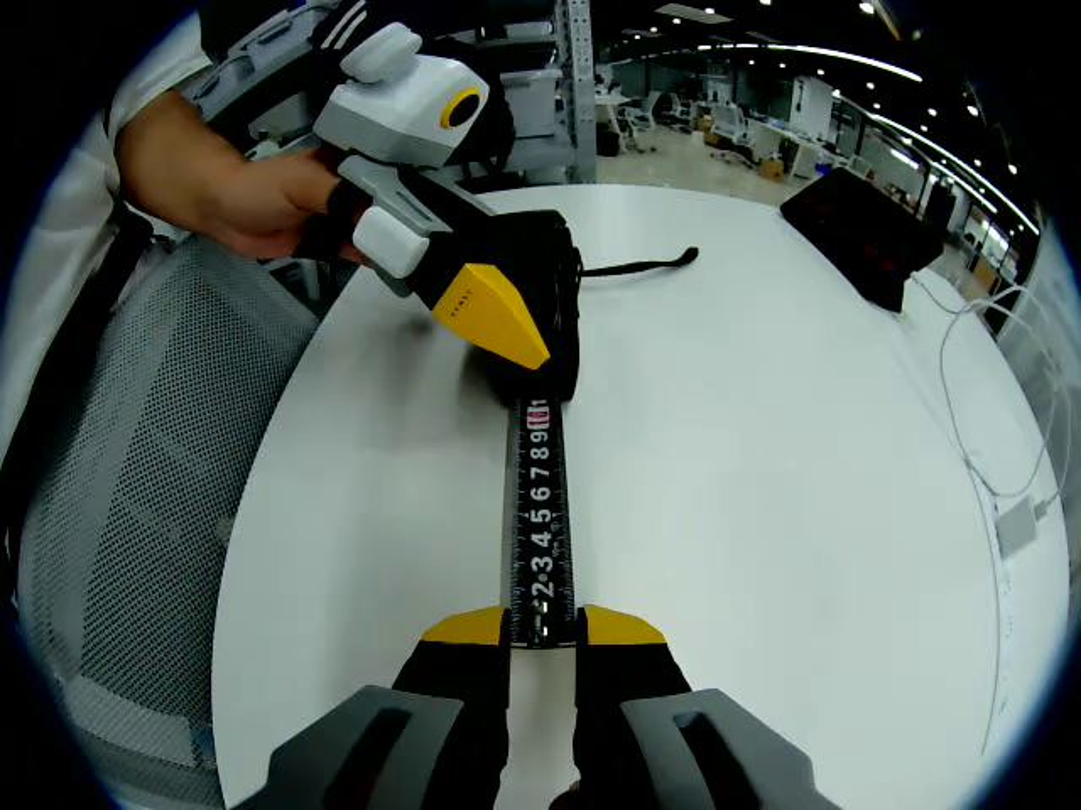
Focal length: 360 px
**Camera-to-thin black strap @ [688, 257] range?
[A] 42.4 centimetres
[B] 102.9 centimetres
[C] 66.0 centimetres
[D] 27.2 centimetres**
[D]

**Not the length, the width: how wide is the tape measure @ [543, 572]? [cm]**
2.1 centimetres.

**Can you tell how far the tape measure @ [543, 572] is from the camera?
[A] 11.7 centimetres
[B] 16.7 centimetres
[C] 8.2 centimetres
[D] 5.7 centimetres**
[A]

